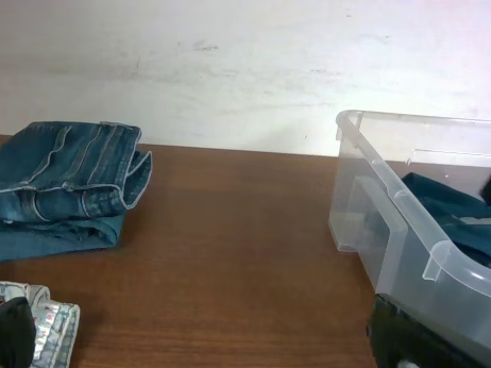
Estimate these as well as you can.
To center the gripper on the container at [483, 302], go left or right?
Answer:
right
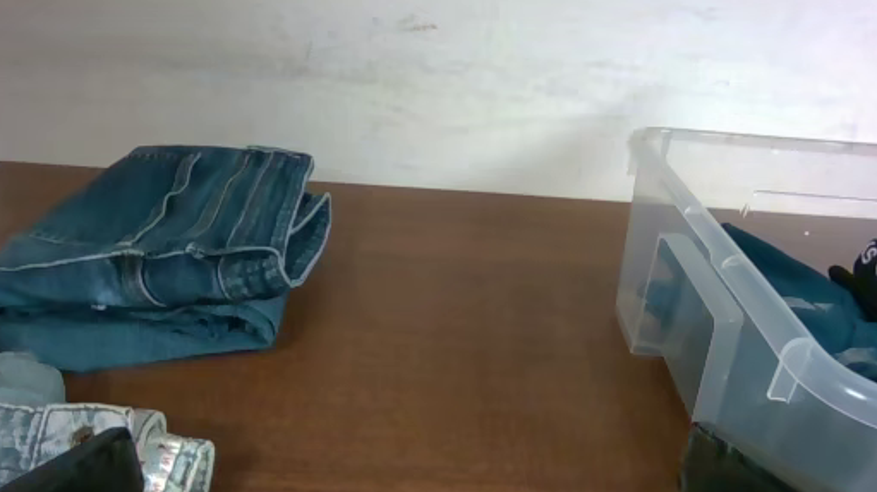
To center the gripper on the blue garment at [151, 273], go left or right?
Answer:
left
